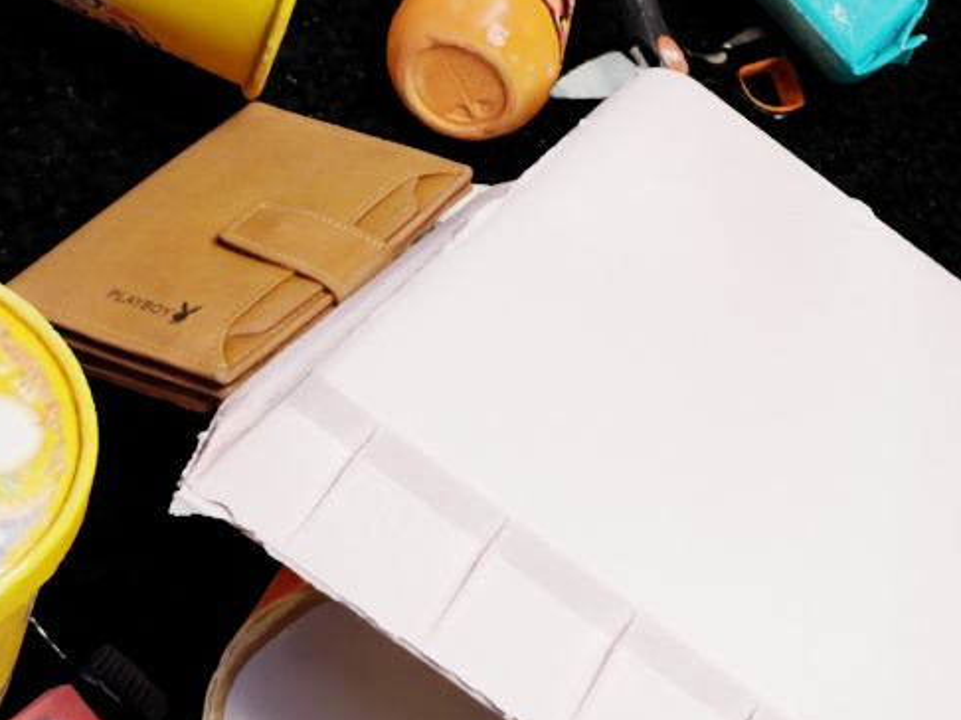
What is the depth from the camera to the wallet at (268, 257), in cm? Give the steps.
Edge pixels: (10, 286), (470, 172)
True span across the line of sight ≈ 15.6 cm
Span in the image = √((470 − 10)² + (286 − 172)²) = 474 px
Focal length ≈ 1810 px
Depth = focal length × true span / span in the image = 1810 × 15.6 / 474 = 59.6 cm
